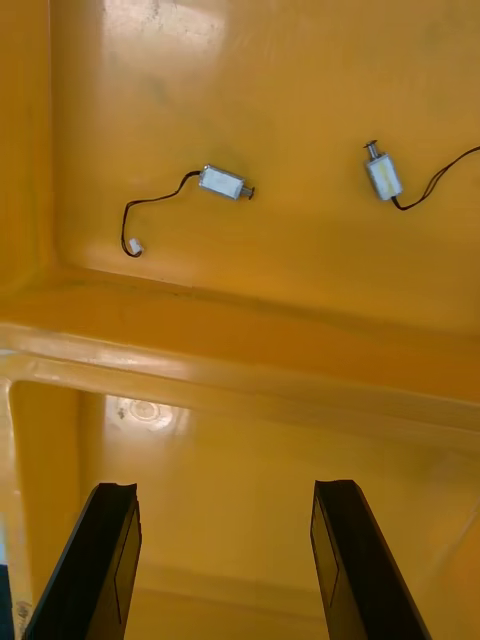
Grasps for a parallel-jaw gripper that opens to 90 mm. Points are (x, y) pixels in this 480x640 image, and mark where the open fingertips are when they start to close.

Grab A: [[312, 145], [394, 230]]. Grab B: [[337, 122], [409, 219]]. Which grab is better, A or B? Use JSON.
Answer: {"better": "B", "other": "slips"}

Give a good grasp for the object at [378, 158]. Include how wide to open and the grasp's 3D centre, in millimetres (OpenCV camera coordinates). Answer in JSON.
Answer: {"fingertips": [[347, 187], [410, 151]], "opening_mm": 34, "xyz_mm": [74, -70, 195]}

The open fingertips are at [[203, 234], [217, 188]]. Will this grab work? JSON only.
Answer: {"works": false, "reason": "finger_hits_object"}

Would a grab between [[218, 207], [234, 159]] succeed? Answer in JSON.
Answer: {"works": true}

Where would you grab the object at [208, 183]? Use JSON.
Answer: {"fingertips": [[216, 215], [239, 151]]}

